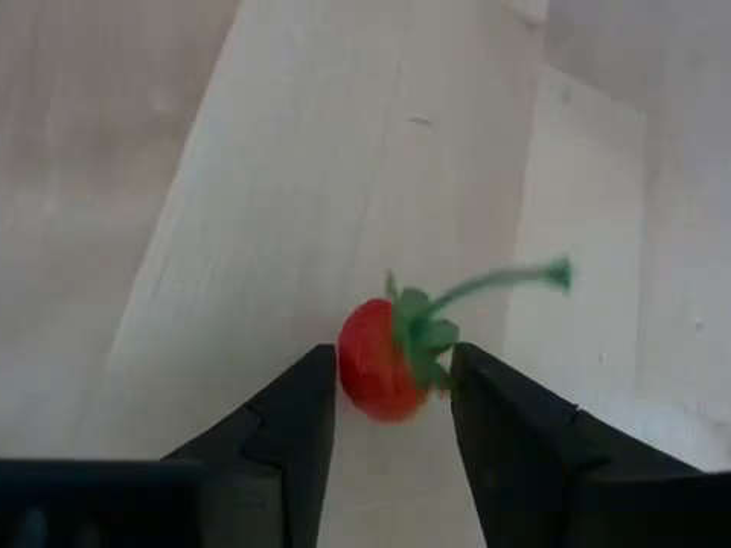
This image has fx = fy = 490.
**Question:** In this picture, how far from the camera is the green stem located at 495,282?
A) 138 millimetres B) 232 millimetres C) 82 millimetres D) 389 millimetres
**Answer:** A) 138 millimetres

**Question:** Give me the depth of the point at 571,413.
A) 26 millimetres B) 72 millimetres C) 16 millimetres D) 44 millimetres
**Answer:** B) 72 millimetres

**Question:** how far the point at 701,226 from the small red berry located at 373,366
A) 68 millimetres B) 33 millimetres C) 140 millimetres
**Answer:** C) 140 millimetres

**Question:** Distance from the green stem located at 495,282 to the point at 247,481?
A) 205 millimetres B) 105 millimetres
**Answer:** B) 105 millimetres

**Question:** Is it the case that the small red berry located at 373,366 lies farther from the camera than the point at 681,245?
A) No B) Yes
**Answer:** A) No

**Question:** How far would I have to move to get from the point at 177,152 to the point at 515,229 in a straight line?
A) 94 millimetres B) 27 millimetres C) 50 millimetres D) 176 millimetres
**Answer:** A) 94 millimetres

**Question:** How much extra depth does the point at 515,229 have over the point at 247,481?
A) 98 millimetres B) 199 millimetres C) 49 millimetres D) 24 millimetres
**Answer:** A) 98 millimetres

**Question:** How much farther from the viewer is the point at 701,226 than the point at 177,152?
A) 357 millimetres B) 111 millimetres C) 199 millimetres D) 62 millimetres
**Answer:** D) 62 millimetres

